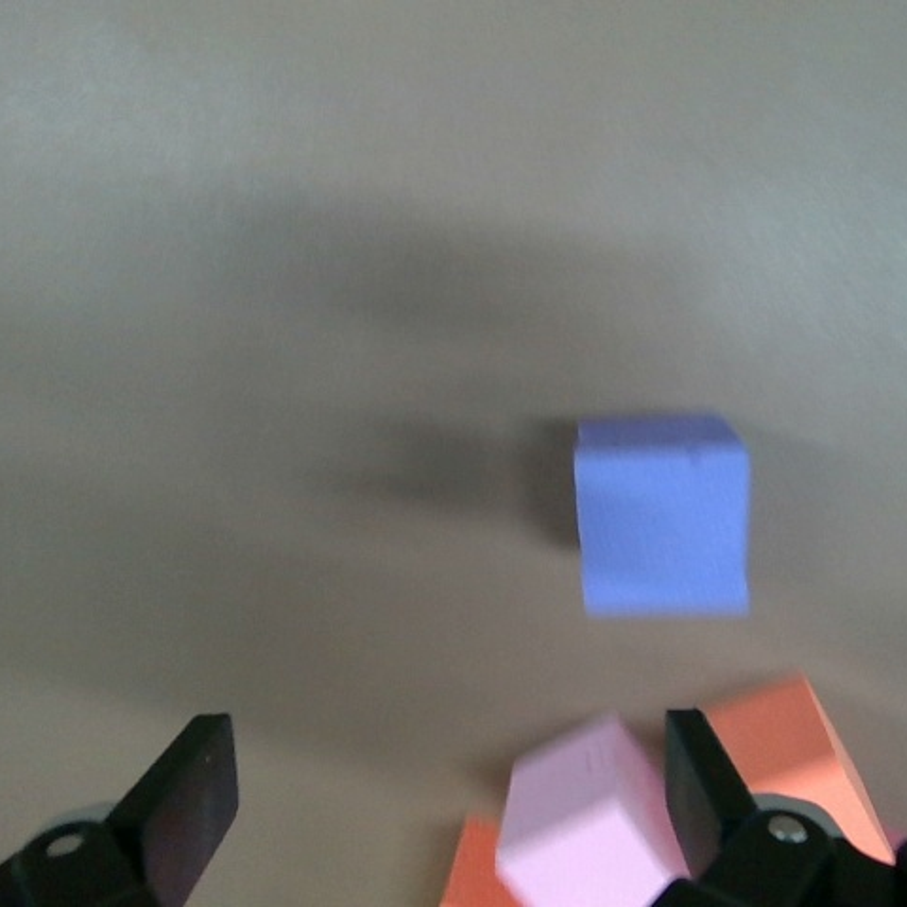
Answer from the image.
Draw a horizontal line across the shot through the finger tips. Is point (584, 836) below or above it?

below

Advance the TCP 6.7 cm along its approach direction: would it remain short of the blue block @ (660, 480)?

yes

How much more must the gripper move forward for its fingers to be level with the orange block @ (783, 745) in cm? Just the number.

11.9

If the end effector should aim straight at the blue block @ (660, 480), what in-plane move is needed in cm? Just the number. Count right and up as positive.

[6.6, 4.2]

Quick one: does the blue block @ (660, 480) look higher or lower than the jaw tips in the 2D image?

higher

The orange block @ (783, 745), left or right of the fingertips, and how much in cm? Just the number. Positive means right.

12.6

